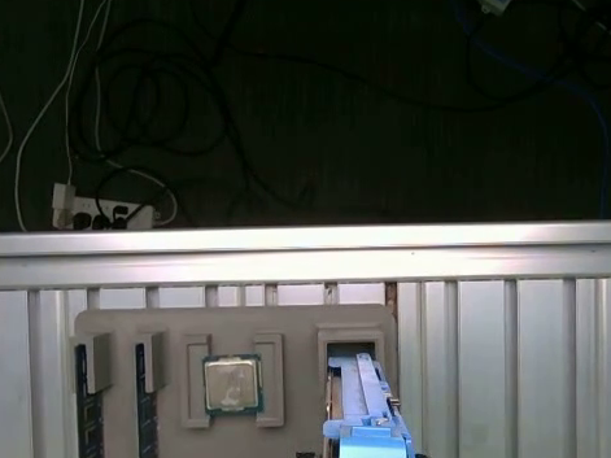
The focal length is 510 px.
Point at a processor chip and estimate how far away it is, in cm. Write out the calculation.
Location: (232, 384)
Endpoints: (231, 356), (234, 413)
Apparent span = √((234 − 231)² + (413 − 356)²) = 57 px
Actual span ≈ 3.6 cm
Depth = focal length × actual span / apparent span = 510 × 3.6 / 57 = 32.2 cm
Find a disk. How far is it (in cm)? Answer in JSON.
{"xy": [367, 443], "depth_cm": 13.5}
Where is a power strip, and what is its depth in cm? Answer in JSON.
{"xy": [99, 209], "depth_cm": 115.3}
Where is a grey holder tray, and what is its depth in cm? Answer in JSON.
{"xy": [300, 330], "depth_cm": 33.1}
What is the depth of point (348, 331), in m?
0.312
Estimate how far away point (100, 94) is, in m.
1.155
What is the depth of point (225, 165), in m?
1.158
